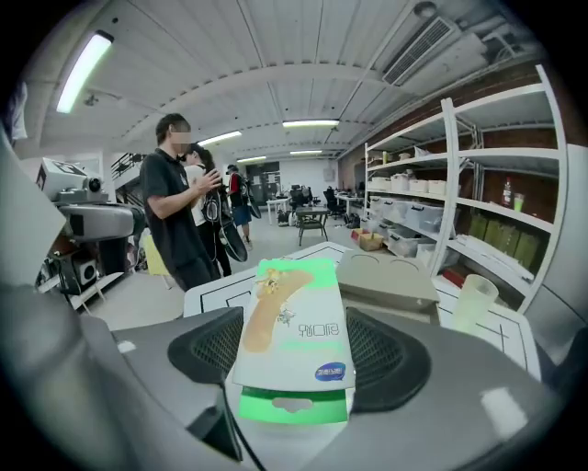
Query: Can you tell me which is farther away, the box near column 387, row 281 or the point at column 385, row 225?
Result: the point at column 385, row 225
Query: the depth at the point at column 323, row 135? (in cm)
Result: 394.2 centimetres
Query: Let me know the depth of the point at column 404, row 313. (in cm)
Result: 23.1 centimetres
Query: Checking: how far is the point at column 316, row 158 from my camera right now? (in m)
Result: 5.110 metres
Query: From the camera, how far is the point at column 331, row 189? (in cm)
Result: 468.7 centimetres
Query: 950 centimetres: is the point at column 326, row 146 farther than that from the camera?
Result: nope
